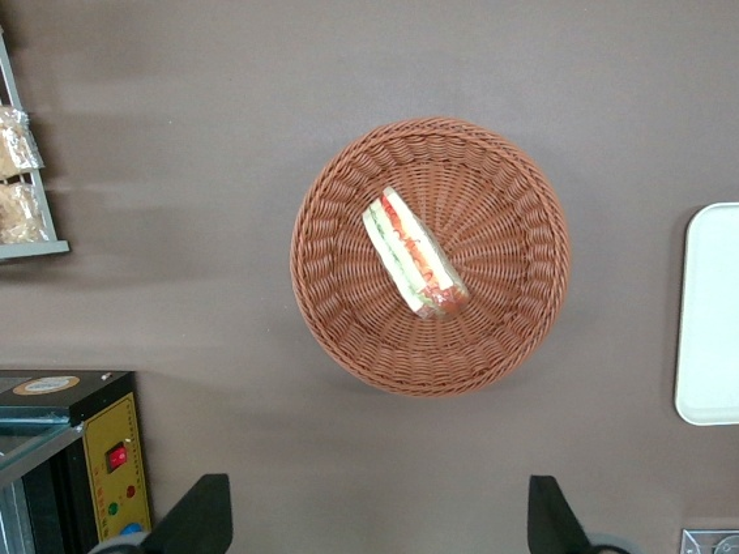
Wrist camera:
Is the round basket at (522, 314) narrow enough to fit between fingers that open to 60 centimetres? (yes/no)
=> yes
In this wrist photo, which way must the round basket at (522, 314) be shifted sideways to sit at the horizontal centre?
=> left
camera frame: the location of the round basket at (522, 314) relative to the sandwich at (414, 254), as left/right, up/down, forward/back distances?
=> 12.0 centimetres right, 5.6 centimetres down, 8.2 centimetres forward
